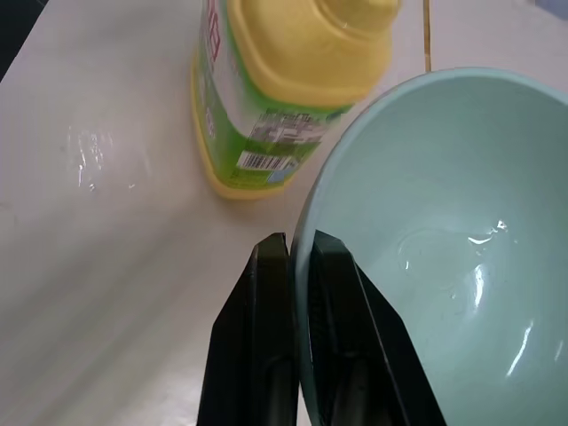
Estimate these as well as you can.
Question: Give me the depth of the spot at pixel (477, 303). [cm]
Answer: Close to 13.8 cm.

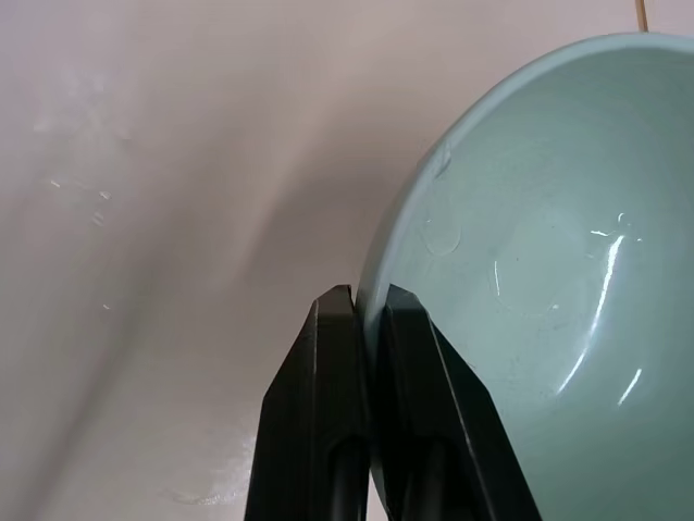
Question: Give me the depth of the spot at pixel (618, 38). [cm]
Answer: Close to 7.5 cm.

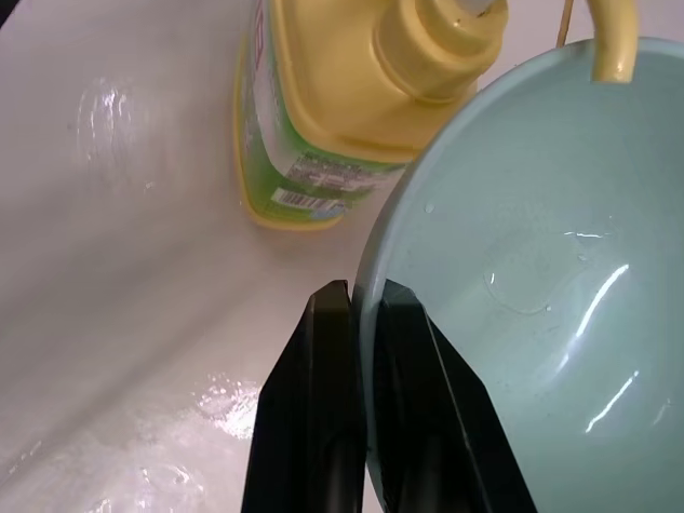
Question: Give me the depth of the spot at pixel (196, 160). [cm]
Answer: Close to 25.6 cm.

